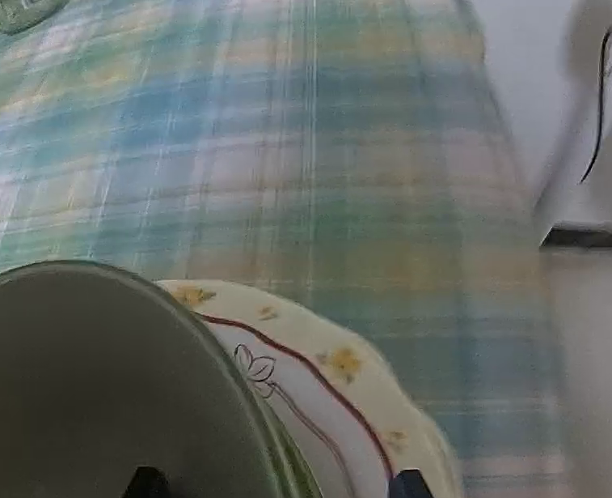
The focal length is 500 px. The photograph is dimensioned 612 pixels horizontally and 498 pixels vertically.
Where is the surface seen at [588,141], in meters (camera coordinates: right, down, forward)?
(0.336, -0.145, 0.525)

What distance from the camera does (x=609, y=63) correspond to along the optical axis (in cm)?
42.9

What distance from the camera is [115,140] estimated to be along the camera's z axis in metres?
0.302

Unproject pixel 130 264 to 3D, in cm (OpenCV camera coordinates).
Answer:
(-9.0, 0.6, 24.8)

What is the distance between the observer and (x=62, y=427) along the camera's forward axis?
10.2 centimetres

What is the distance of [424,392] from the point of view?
19.8 centimetres

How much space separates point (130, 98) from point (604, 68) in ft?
1.493

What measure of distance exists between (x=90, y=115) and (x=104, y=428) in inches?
11.00

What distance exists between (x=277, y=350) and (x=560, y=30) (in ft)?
2.097

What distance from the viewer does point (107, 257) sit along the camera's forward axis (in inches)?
9.94

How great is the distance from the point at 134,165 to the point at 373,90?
0.495 ft

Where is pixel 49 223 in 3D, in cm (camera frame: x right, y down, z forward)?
(-15.2, -2.1, 27.2)

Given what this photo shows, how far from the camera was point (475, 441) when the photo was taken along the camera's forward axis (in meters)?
0.185

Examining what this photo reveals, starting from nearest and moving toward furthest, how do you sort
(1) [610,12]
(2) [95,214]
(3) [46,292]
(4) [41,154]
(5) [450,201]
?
(3) [46,292], (5) [450,201], (2) [95,214], (4) [41,154], (1) [610,12]

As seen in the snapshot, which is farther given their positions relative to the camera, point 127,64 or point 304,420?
point 127,64

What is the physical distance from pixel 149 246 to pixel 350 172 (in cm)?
11.2

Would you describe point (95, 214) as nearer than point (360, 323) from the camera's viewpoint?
No

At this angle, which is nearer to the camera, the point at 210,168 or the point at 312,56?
the point at 210,168

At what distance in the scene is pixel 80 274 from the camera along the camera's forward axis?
87 mm

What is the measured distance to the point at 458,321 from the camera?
21.4 centimetres

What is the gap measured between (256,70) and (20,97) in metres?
0.202

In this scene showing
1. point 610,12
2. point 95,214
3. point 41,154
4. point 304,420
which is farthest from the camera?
point 610,12

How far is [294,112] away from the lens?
293 mm
